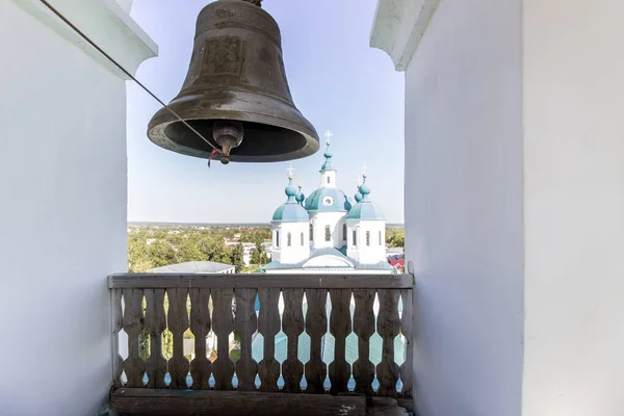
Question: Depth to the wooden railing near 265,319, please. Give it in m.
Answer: Approximately 2.355 m

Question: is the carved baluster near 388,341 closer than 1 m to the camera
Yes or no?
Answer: No

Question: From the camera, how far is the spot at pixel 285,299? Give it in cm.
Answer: Approximately 234.8 cm

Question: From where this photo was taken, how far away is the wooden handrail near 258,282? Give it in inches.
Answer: Approximately 92.6 in

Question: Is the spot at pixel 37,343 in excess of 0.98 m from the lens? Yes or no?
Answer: Yes

